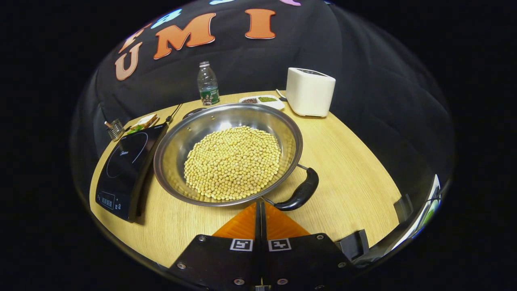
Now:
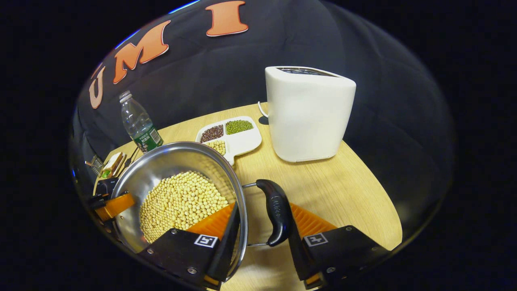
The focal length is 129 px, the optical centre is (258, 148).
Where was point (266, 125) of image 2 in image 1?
[285, 101]
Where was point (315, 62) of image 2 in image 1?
[319, 66]
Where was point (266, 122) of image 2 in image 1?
[285, 99]
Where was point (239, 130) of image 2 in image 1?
[269, 101]
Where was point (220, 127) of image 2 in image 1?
[254, 99]
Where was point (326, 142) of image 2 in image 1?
[320, 109]
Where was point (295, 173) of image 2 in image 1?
[306, 123]
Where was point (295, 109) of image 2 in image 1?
[307, 88]
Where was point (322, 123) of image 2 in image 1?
[318, 96]
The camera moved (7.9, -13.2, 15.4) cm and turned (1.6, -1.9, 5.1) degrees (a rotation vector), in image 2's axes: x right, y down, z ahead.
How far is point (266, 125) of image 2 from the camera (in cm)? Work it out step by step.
Match in image 1: (285, 101)
Lens distortion: too large to triangulate
Depth ≈ 30.9 cm
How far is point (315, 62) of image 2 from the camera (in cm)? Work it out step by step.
Match in image 1: (319, 66)
Lens distortion: too large to triangulate
Depth ≈ 39.8 cm
